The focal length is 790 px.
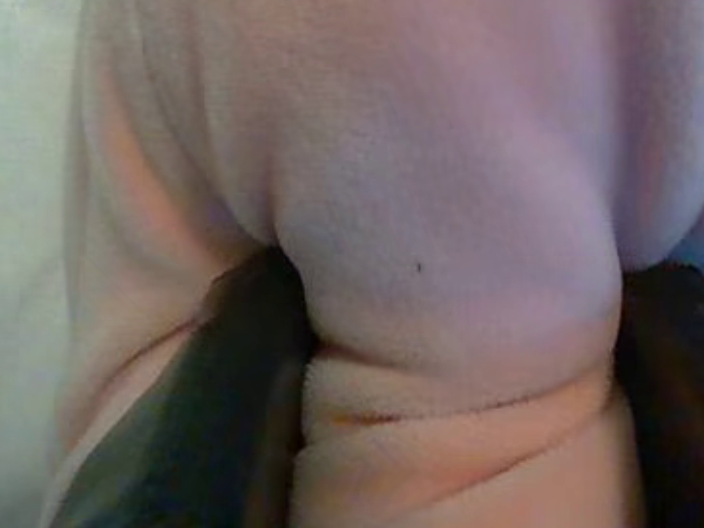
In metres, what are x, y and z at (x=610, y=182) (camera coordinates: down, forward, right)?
(-0.007, 0.071, 0.024)

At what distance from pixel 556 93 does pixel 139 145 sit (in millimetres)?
51

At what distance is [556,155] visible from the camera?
0.217 feet

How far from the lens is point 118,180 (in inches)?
3.79

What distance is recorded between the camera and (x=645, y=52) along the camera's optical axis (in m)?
0.06

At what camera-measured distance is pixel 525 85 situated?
0.06 metres

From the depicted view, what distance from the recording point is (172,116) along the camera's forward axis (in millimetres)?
84

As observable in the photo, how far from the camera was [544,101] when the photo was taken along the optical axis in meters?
0.06

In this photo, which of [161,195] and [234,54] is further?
[161,195]

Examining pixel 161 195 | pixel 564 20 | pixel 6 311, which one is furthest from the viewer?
pixel 6 311

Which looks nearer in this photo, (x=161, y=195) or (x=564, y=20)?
(x=564, y=20)

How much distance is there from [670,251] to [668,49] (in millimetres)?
25

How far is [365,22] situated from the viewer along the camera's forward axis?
62mm

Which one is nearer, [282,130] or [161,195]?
[282,130]

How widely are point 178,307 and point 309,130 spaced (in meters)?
0.04

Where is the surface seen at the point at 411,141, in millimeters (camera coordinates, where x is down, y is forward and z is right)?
(-10, 64, 5)

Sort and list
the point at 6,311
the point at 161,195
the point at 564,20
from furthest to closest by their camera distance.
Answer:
the point at 6,311, the point at 161,195, the point at 564,20

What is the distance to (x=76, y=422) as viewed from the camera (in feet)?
0.35

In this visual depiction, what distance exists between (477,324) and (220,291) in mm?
30

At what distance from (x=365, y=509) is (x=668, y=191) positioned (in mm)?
40

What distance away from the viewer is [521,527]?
0.07 meters

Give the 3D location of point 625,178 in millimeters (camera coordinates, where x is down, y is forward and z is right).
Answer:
(-8, 71, 25)

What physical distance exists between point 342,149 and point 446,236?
0.038ft
